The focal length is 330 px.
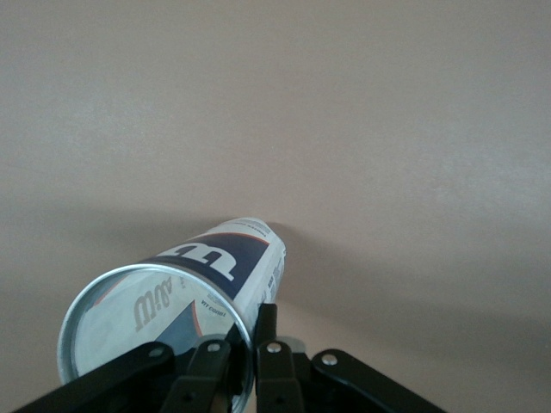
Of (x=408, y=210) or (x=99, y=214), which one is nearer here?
(x=408, y=210)

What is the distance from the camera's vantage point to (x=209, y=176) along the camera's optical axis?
0.344m

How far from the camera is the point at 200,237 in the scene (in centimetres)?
19.5

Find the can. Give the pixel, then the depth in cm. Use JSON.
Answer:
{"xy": [185, 297], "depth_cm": 19.3}

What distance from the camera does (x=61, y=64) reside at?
0.350m

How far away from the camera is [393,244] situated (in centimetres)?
33.5

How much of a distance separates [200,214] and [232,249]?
0.181 m

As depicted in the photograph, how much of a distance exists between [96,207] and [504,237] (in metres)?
0.419

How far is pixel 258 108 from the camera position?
33.8cm

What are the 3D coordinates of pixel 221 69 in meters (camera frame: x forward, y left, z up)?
(0.338, 0.058, 0.144)

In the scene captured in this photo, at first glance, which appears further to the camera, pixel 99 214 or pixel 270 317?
pixel 99 214

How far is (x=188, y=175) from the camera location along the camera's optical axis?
0.346m

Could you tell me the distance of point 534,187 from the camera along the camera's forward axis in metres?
0.323

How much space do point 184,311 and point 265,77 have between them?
0.245m

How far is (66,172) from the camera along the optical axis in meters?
0.355

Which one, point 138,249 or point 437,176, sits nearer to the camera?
point 437,176

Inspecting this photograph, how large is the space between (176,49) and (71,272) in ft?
0.862

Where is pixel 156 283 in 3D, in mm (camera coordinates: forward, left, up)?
(181, 66, -40)
